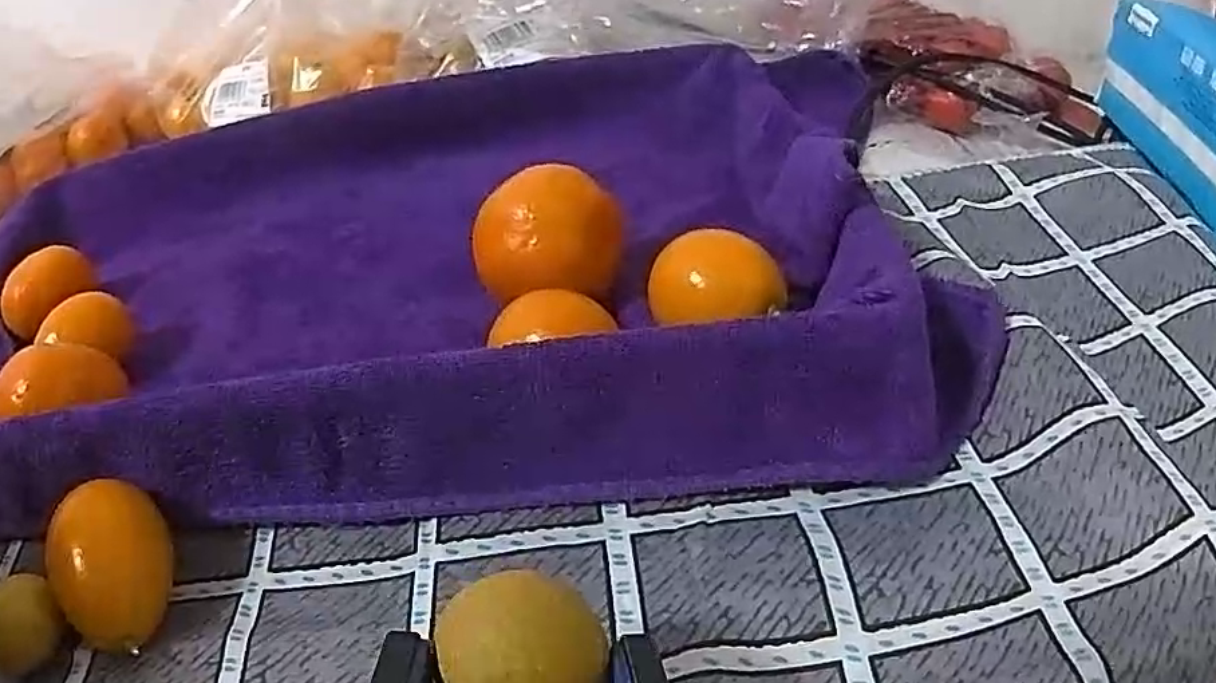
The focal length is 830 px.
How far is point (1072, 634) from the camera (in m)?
0.127
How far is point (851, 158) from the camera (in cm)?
19.5
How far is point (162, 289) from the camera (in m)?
0.293
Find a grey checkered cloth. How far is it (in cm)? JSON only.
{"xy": [1175, 556], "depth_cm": 12.7}
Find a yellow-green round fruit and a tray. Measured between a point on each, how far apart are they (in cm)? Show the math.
Yellow-green round fruit: at (521, 656), depth ≈ 10.8 cm
Tray: at (398, 449), depth ≈ 17.8 cm
Gap in the image plane ≈ 3.8 cm
Depth gap = 17.8 - 10.8 = 7.0 cm
Straight-line distance = √(gap in the image plane² + depth gap²) = √(3.8² + 7.0²) = 8.0 cm
